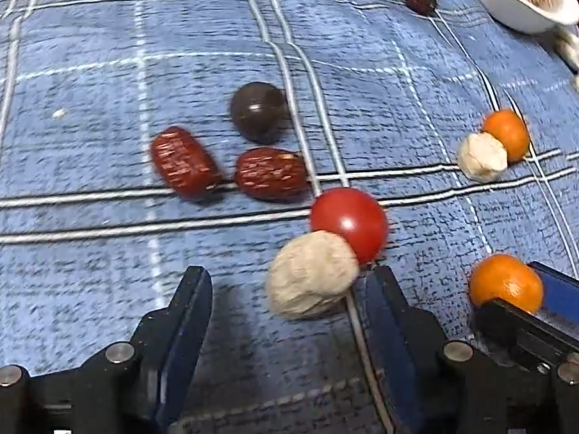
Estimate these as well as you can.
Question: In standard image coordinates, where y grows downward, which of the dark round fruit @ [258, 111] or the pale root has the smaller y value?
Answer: the dark round fruit

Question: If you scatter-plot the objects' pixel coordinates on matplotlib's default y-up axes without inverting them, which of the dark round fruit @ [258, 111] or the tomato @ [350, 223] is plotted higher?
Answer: the tomato

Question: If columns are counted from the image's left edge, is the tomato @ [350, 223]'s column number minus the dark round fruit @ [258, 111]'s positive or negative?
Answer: positive

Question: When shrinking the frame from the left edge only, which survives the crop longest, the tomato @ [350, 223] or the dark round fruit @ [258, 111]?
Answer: the tomato

